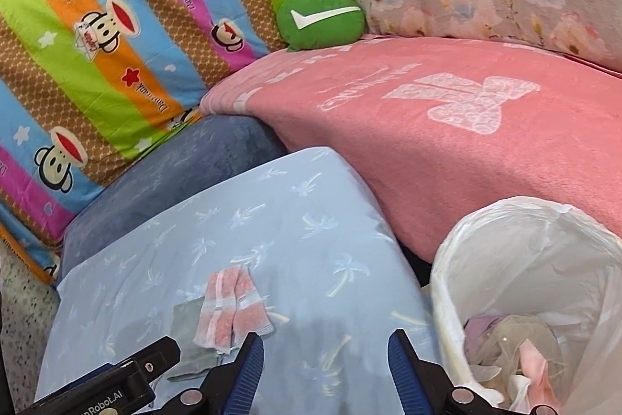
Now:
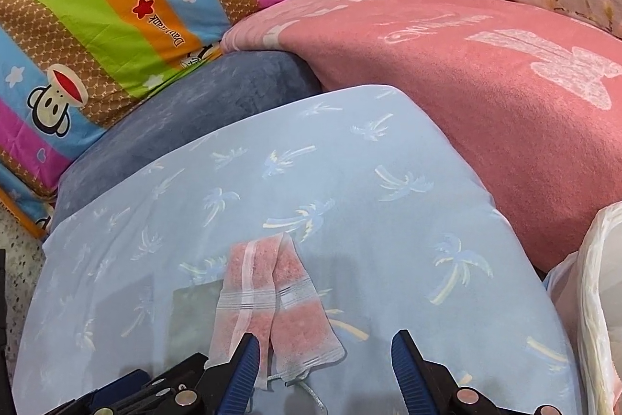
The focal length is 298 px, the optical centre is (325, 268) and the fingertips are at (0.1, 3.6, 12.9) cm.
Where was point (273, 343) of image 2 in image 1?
[234, 328]
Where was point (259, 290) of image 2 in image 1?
[226, 298]
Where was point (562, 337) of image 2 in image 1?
[421, 309]
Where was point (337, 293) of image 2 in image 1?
[272, 297]
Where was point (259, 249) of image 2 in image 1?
[225, 274]
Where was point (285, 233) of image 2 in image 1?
[243, 264]
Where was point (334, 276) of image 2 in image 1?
[271, 287]
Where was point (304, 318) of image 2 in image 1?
[252, 312]
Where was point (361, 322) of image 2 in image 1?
[286, 312]
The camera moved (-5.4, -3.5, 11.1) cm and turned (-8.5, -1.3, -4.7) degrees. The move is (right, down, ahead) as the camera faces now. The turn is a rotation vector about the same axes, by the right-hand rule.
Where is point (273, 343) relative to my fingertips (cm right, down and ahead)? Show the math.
Same point in image 1: (234, 328)
Lens distortion: small
Without the rotation = (234, 328) rotated by (8.5, 1.3, 4.7) degrees = (240, 276)
Disparity in y = 276 − 343 = -67 px
Pixels from centre = 276 − 268 = 8 px
Depth = (focal length × move down − pixels from centre × move ahead) ÷ disparity = (298 × (-3.5) − 8 × 11.1) ÷ (-67) = (-1043 − 88.8) ÷ (-67) = -1131.8 ÷ (-67) = 16.9 cm
Right of the camera ≈ -3.0 cm
Down from the camera ≈ 4.4 cm
Offset = (right, down, depth) − fingertips = (-3.0, 4.4, 16.9) − (0.1, 3.6, 12.9) = (-3.1, 0.8, 4.0) cm
Between the fingers? no
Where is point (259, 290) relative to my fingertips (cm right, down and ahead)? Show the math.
Same point in image 1: (226, 298)
Lens distortion: small
Without the rotation = (226, 298) rotated by (8.5, 1.3, 4.7) degrees = (233, 246)
Disparity in y = 246 − 290 = -44 px
Pixels from centre = 246 − 268 = -22 px
Depth = (focal length × move down − pixels from centre × move ahead) ÷ disparity = (298 × (-3.5) − (-22) × 11.1) ÷ (-44) = (-1043 − (-244.2)) ÷ (-44) = -798.8 ÷ (-44) = 18.2 cm
Right of the camera = (x − centre x) × depth ÷ focal length = (259 − 325) × 18.2 ÷ 298 = -4.0 cm
Down from the camera = (y − centre y) × depth ÷ focal length = (290 − 268) × 18.2 ÷ 298 = 1.3 cm
Offset = (right, down, depth) − fingertips = (-4.0, 1.3, 18.2) − (0.1, 3.6, 12.9) = (-4.1, -2.3, 5.3) cm
Between the fingers? no
